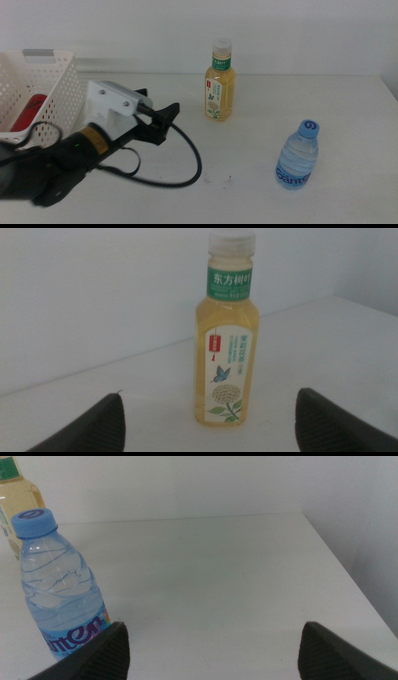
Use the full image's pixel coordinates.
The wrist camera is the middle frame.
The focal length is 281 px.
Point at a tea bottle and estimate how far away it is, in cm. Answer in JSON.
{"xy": [225, 336], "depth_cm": 25.6}
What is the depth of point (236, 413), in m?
0.306
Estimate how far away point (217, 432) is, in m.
0.312
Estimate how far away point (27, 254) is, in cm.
30.3
